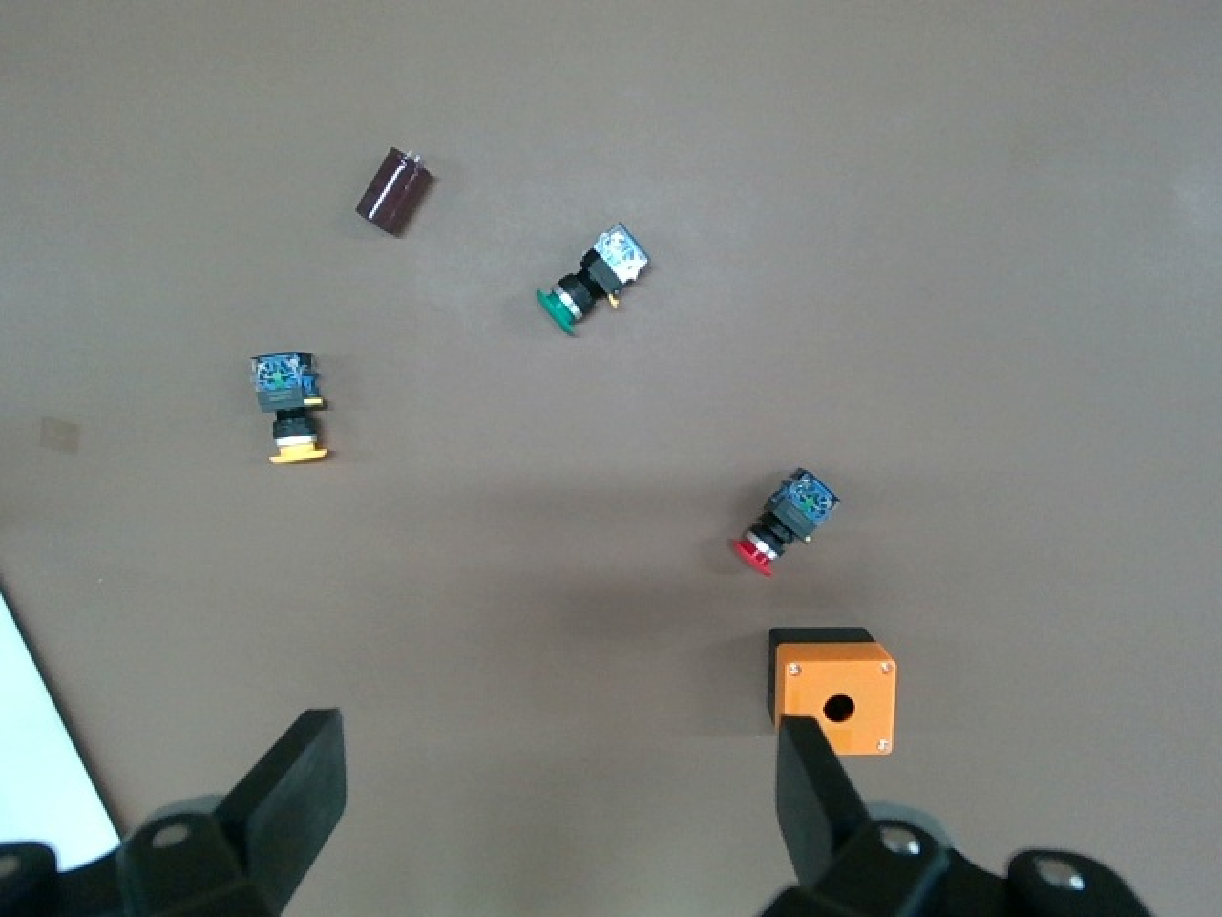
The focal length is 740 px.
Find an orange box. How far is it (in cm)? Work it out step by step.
Position in the image: (833, 677)
Opposite edges: (768, 691), (896, 691)
Apparent size = 896 - 768 = 128 px
True size ≈ 8.8 cm
Distance = focal length · true size / apparent size = 740 · 8.8 / 128 = 50.9 cm
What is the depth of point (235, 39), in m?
0.511
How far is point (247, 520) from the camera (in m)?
0.566
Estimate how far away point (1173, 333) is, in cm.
53.0
